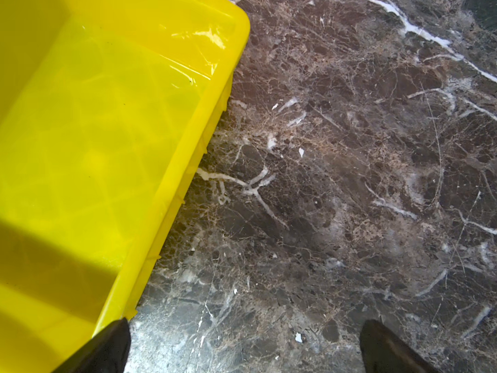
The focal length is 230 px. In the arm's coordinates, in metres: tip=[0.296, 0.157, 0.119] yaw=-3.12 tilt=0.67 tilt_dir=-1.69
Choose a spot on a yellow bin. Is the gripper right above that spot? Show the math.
Yellow bin: pixel (73, 85)
Where the gripper would land: (231, 286)
Error right in the image: about -0.138 m
Error up in the image: about 0.156 m
Image right, in the arm's axes = (cos(yaw), sin(yaw)) = (cos(-3.12), sin(-3.12)) = (-1.000, -0.022)
Image up, in the arm's axes = (-sin(yaw), cos(yaw)) = (0.022, -1.000)
Move = error right * image right + error up * image up = -0.138 * (-1.000, -0.022) + 0.156 * (0.022, -1.000) = (0.141, -0.153) m
Goal = tip + move = (0.296, 0.157) + (0.141, -0.153) = (0.437, 0.004) m
Length of the move = sqrt(0.141^2 + (-0.153)^2) = 0.208 m
Lined up (within 0.02 m)? 0.208 >= 0.02, so no
